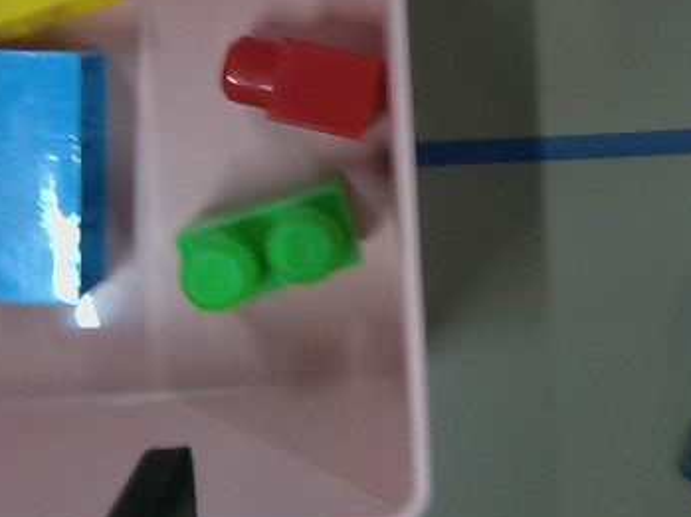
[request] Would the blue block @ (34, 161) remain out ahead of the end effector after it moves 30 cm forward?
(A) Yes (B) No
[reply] B
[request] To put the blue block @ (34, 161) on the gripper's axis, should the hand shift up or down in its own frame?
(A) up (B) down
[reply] A
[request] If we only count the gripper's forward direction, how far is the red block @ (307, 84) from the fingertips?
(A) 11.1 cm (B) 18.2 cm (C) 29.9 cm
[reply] B
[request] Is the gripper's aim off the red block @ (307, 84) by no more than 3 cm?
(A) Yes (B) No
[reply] B
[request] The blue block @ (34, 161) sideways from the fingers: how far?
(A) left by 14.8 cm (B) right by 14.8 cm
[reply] A
